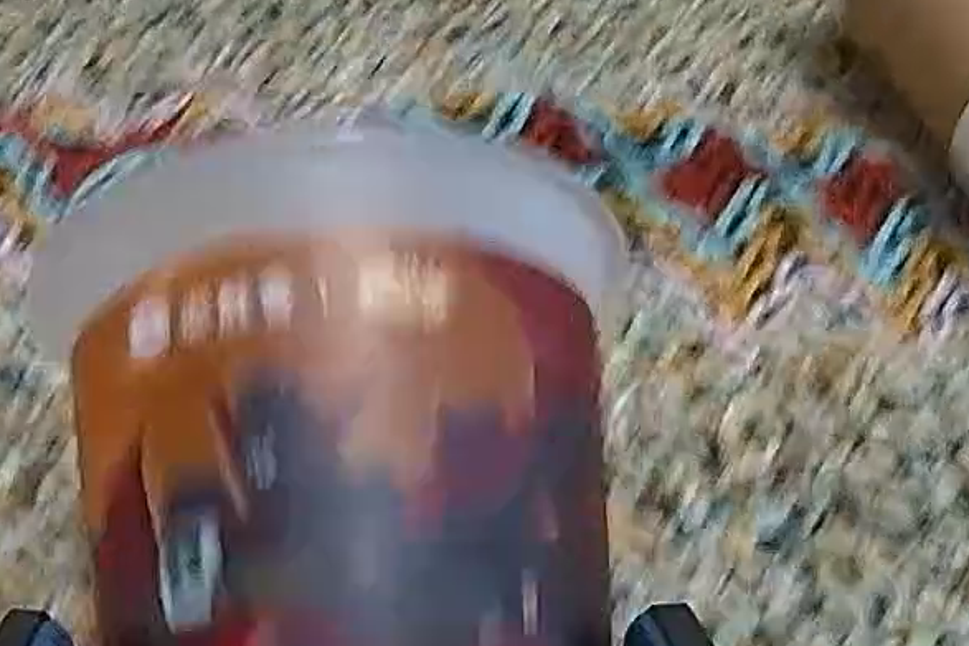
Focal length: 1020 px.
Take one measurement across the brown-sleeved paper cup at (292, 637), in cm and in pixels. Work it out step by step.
Physical size ~ 6.0 cm
Endpoints: (91, 637), (608, 637)
Size in the image = 608 - 91 = 517 px
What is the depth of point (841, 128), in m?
0.226
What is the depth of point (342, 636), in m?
0.098
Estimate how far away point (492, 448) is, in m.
0.109
